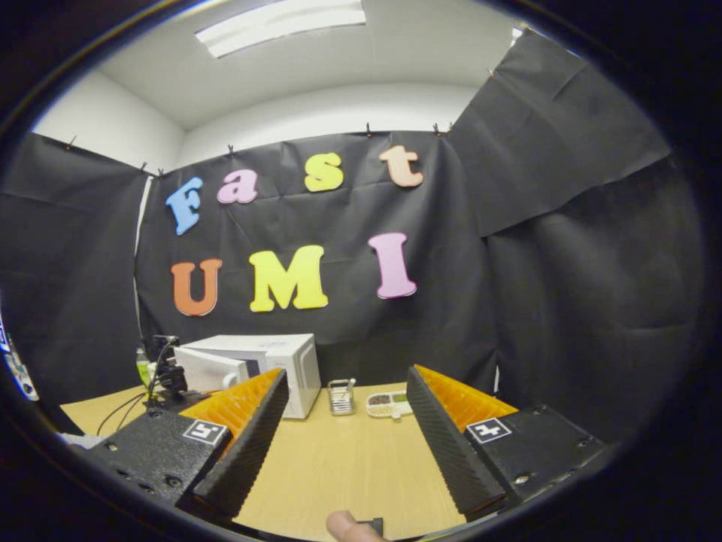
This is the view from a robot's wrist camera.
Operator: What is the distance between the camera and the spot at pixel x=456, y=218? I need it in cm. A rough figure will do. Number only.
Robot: 101
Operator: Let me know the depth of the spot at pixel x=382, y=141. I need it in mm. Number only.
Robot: 1121
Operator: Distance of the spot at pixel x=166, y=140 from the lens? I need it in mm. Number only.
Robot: 1334
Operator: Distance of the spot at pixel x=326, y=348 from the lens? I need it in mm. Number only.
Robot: 948
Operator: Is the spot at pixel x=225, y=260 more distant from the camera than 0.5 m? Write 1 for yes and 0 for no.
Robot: 1
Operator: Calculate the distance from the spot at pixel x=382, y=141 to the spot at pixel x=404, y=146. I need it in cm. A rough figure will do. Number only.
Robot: 12
